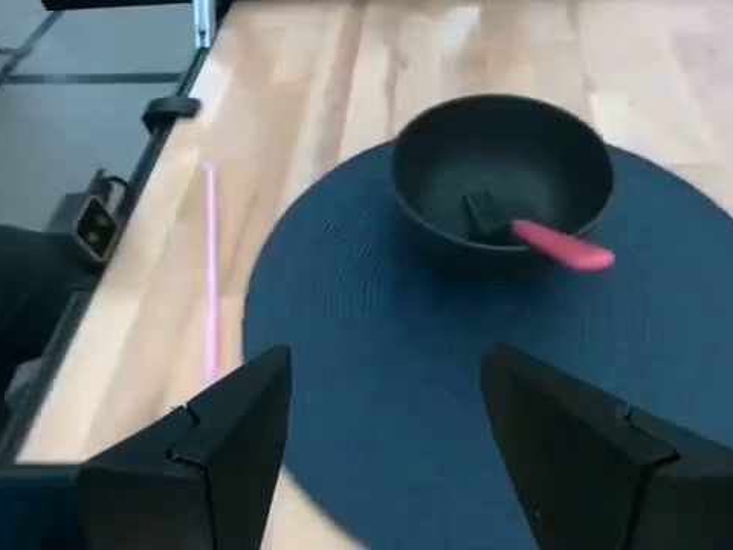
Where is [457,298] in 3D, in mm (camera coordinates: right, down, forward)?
(66, 17, 367)

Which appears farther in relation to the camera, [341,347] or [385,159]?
[385,159]

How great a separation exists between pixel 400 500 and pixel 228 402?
0.803ft

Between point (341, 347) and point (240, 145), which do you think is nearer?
point (341, 347)

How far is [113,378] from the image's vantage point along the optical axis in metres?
0.349

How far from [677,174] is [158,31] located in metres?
2.451

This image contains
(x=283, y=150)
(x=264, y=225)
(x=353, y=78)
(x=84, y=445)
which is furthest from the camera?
(x=353, y=78)

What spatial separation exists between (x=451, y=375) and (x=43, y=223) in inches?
67.79

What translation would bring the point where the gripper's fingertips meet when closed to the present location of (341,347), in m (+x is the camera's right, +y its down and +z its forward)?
(-0.022, 0.032, 0.240)

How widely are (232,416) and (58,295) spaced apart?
2.540 feet

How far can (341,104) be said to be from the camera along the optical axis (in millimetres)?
514

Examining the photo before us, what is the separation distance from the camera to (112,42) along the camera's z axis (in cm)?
224.6

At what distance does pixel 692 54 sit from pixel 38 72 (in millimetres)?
2548

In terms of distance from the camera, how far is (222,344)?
1.183 feet

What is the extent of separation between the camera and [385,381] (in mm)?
333

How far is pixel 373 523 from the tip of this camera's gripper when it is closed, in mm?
210

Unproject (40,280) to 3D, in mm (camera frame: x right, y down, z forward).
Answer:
(-480, 8, 696)

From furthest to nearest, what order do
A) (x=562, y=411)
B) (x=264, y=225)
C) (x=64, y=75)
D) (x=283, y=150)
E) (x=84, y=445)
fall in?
(x=64, y=75) > (x=283, y=150) > (x=264, y=225) > (x=84, y=445) > (x=562, y=411)

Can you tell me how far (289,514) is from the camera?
29.1 centimetres

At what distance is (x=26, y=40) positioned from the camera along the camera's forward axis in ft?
7.663

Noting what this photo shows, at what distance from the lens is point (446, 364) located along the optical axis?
33.8cm

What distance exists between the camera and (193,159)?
1.581ft

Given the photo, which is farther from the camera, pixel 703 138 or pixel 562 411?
pixel 703 138

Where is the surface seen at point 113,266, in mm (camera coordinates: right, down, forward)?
(-217, -7, 410)

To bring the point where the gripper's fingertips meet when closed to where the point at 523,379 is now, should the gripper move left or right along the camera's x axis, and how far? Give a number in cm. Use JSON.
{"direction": "right", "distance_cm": 2.3}

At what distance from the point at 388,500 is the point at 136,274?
0.271 meters

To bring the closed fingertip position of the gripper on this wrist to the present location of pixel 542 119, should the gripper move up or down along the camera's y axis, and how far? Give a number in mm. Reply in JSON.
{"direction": "up", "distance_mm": 135}
